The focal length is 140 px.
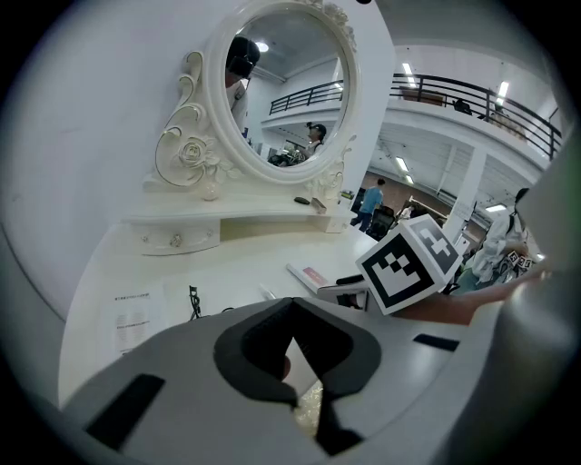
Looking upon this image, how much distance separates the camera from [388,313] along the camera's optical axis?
0.330ft

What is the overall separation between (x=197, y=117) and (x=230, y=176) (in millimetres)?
161

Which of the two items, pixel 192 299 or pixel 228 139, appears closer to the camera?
pixel 192 299

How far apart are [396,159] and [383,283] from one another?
15.821ft

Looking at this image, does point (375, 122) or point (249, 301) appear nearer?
point (249, 301)

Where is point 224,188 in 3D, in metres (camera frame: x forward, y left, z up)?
(0.333, 0.173, 0.115)

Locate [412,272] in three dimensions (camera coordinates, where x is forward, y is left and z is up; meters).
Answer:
(0.088, -0.100, -0.034)

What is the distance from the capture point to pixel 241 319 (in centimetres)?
7.1

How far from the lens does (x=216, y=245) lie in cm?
28.7

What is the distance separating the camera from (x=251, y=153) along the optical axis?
0.32 metres

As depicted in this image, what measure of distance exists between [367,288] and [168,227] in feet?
1.04

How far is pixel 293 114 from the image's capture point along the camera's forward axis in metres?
3.91

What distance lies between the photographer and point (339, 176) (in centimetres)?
55.8

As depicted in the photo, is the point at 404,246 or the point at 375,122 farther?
the point at 375,122

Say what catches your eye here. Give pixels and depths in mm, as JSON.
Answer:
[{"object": "curler", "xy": [193, 299], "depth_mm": 157}]

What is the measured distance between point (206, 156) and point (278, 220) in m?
0.30

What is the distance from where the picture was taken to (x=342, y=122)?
43.7 cm

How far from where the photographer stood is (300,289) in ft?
0.83
